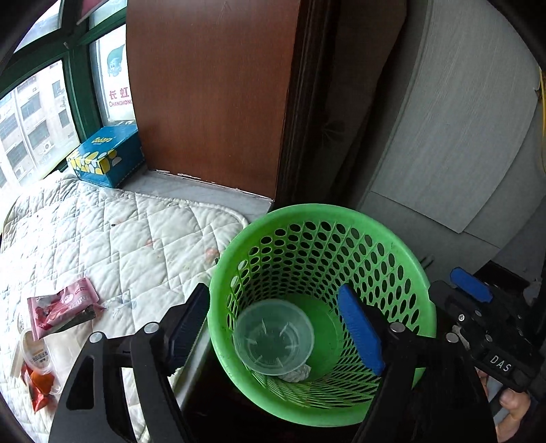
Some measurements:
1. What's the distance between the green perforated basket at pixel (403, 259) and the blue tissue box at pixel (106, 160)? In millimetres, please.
approx. 543 millimetres
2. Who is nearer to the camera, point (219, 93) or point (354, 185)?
point (219, 93)
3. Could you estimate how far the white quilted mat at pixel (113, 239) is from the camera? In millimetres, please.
approx. 276 millimetres
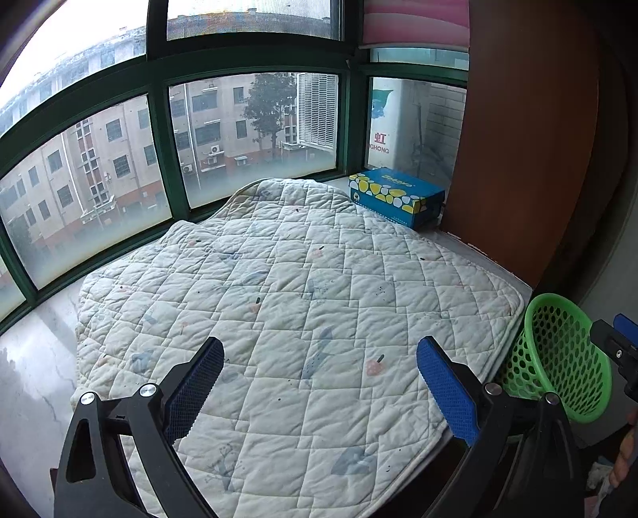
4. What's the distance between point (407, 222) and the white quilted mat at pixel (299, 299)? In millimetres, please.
approx. 331 millimetres
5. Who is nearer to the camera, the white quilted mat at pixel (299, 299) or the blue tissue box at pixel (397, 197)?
the white quilted mat
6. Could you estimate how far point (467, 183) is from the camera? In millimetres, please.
approx. 459 millimetres
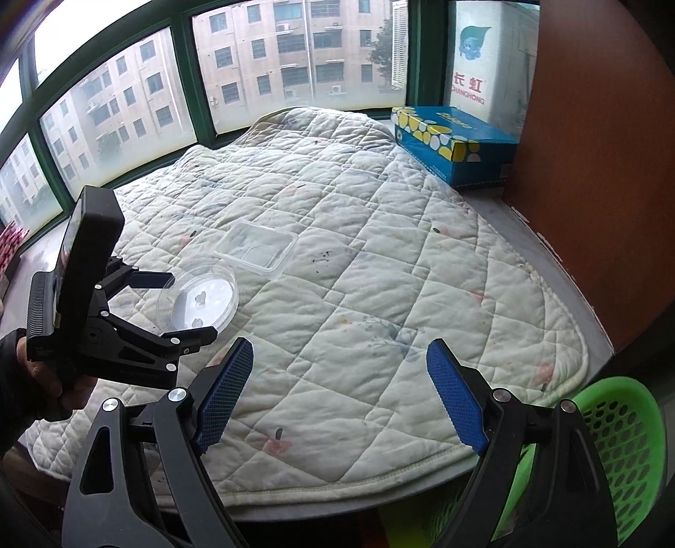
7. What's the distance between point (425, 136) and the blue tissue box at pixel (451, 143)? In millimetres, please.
approx. 74 millimetres
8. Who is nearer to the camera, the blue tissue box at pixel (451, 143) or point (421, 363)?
point (421, 363)
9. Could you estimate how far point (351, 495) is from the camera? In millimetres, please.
approx. 132 millimetres
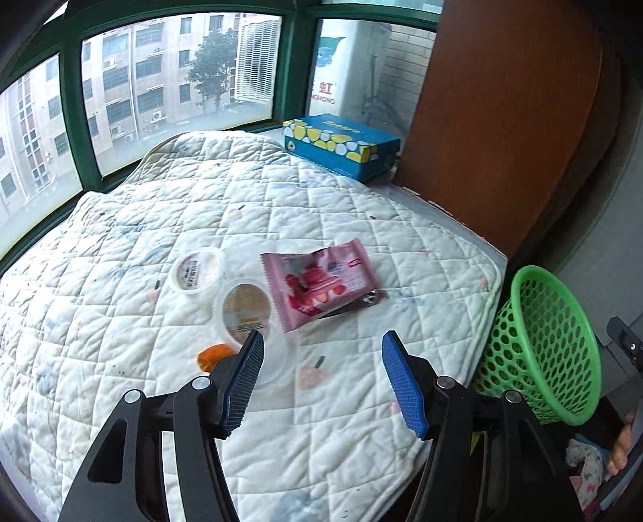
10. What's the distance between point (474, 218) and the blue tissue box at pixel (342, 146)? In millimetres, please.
approx. 290 millimetres
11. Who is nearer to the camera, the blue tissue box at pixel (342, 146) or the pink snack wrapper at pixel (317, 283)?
the pink snack wrapper
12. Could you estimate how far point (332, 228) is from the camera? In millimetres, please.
approx. 360 millimetres
